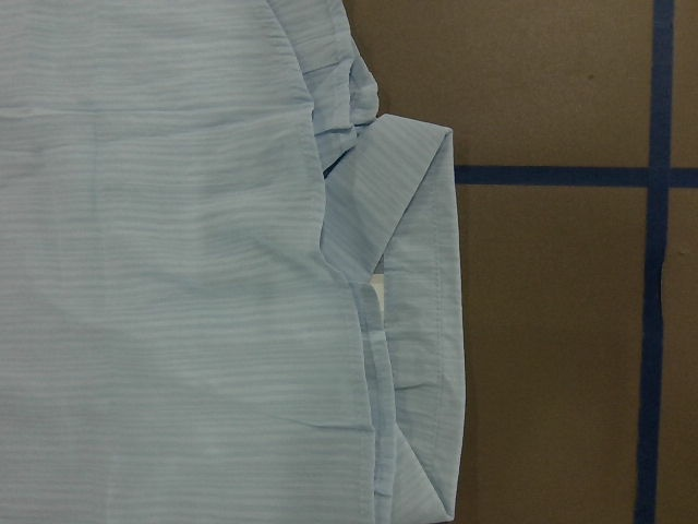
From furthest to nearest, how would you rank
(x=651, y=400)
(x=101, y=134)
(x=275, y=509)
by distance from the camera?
(x=101, y=134) > (x=275, y=509) > (x=651, y=400)

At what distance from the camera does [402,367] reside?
26.4 cm

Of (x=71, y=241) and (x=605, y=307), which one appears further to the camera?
(x=71, y=241)

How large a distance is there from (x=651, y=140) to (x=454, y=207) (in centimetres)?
10.3

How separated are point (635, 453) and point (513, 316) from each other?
0.088 m

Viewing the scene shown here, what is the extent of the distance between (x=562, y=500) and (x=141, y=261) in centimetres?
25.7

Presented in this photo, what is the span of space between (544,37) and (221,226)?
19.9 centimetres

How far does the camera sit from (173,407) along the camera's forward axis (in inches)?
11.13

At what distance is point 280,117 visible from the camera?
10.93 inches

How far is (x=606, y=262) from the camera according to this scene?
25.2cm

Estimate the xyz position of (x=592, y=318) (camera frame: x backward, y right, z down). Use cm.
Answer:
(-25.2, 12.1, 2.9)

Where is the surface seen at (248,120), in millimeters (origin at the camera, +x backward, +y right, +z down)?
(-281, -57, -78)

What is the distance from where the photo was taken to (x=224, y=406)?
0.277 m

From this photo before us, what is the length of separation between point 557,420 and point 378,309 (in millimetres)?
105

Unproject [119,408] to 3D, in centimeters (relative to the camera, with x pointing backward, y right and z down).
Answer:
(-28.9, -13.2, 8.5)

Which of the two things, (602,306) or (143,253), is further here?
(143,253)

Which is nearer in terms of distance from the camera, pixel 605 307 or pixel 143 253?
pixel 605 307

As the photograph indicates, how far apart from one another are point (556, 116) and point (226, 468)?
0.257 m

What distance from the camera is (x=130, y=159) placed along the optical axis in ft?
0.953

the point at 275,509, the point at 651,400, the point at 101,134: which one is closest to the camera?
the point at 651,400

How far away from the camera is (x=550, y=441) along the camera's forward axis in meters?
0.253

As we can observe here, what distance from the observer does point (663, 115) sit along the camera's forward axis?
25.1 centimetres

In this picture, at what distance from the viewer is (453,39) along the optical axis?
27.0 centimetres
